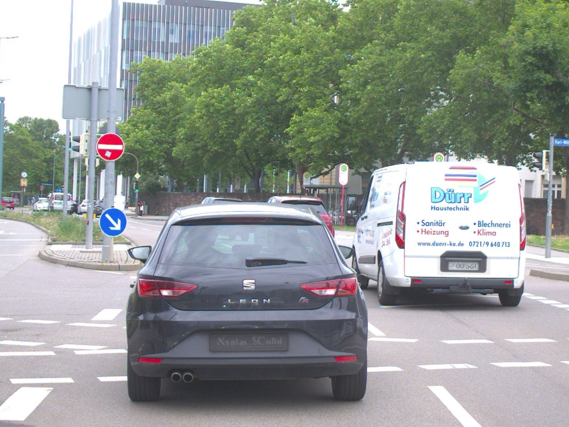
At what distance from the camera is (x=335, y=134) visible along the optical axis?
258 ft

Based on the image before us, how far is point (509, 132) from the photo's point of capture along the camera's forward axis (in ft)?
229

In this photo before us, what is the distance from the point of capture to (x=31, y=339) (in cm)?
1380

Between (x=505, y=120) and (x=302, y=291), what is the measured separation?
6369 cm

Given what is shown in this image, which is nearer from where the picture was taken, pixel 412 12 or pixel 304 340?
pixel 304 340

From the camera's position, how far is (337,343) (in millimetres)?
8142

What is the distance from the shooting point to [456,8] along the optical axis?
75.0 metres

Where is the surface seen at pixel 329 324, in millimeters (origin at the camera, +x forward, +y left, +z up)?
(8213, -291, -713)

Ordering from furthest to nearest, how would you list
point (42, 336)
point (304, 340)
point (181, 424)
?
point (42, 336) → point (181, 424) → point (304, 340)

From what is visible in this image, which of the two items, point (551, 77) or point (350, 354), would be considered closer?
point (350, 354)

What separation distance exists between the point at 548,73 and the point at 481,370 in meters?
39.1

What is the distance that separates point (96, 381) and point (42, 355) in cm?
185

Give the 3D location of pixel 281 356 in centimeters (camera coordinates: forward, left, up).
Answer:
(818, 2, -91)

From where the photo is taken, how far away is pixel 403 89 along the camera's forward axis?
7530 cm

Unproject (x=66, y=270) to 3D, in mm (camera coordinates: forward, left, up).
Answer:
(26534, 4544, -1176)

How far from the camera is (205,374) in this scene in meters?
8.08

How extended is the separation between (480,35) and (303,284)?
7005cm

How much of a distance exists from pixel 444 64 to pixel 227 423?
6611cm

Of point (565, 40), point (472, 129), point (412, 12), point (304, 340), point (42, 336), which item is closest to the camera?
point (304, 340)

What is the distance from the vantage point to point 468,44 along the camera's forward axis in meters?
78.2

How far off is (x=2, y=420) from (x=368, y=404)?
2586mm

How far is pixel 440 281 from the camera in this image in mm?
16374

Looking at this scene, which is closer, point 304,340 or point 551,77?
point 304,340
